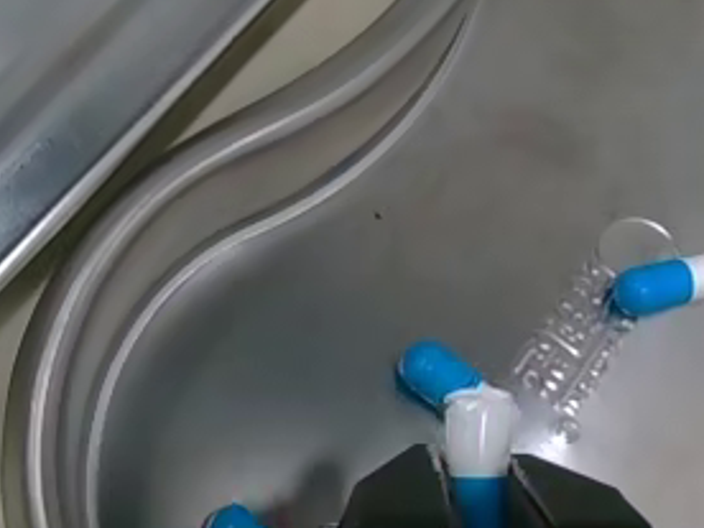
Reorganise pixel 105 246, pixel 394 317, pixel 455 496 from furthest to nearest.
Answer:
1. pixel 394 317
2. pixel 105 246
3. pixel 455 496

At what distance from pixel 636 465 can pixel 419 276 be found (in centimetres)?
4.4

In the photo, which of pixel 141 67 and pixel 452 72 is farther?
pixel 452 72

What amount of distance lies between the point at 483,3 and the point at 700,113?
0.139 ft

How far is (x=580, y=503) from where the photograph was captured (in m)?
0.081

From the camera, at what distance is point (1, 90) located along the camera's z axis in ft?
0.495

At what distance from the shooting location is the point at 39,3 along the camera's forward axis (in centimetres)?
15.7

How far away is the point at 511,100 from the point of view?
0.535ft

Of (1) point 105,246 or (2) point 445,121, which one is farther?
(2) point 445,121

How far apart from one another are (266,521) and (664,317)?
0.238ft

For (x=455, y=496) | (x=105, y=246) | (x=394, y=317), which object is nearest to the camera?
(x=455, y=496)

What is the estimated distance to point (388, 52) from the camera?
144 millimetres

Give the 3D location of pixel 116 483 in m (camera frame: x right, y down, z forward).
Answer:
(-0.031, 0.029, 0.131)

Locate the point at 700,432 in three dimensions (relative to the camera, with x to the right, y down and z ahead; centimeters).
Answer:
(5.5, 2.7, 15.4)

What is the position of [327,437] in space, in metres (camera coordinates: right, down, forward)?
(-0.003, 0.025, 0.139)

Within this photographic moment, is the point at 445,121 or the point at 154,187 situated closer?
the point at 154,187

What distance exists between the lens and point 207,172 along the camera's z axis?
13.2 cm

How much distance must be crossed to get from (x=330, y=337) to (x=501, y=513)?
0.183 feet

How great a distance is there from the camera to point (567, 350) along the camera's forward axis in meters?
0.153

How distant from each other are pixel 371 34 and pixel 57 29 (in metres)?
0.048

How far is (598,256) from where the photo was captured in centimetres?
16.0

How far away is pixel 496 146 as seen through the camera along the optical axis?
0.526 feet
